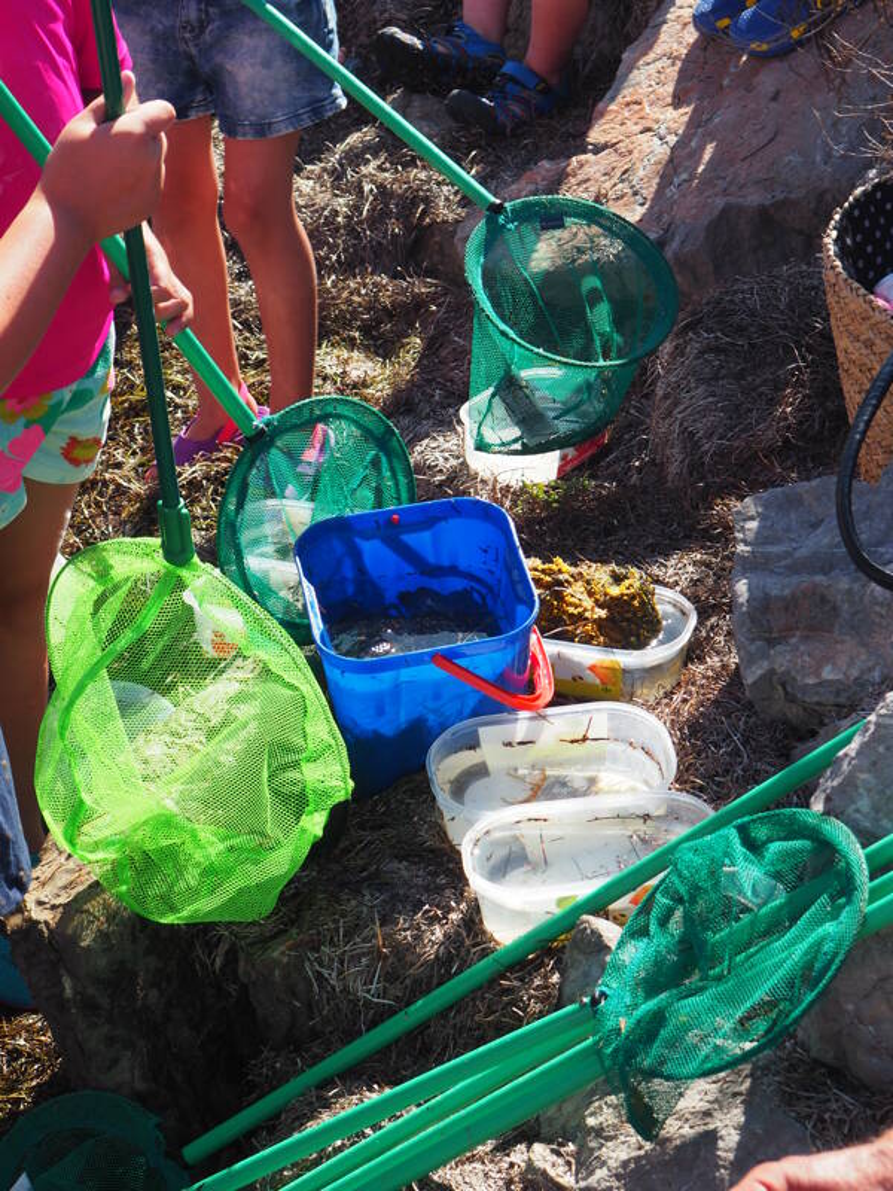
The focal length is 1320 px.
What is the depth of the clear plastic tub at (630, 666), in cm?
280.3
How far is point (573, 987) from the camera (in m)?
2.176
